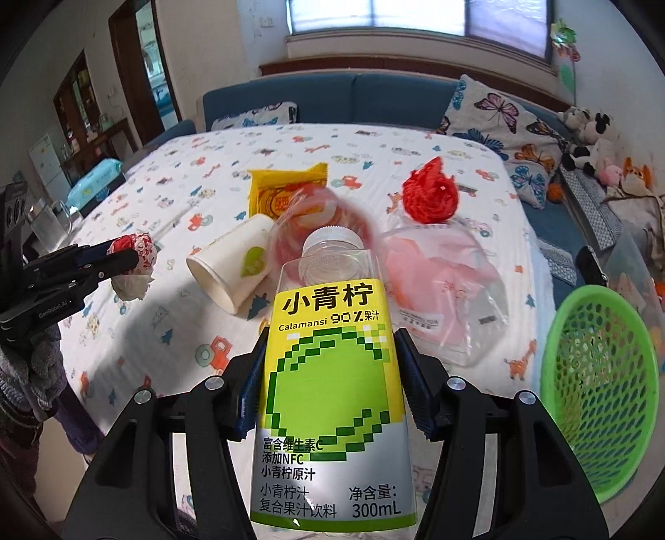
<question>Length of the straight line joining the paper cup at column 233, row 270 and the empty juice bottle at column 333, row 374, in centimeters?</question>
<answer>14.5 centimeters</answer>
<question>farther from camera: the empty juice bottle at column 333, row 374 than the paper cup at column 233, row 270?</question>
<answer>no</answer>
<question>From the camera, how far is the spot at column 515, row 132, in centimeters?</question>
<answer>77.9 centimeters</answer>
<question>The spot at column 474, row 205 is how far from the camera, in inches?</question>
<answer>12.4 inches</answer>
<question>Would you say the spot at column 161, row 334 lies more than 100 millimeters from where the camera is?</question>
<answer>yes</answer>
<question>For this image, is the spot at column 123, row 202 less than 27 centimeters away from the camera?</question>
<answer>no</answer>
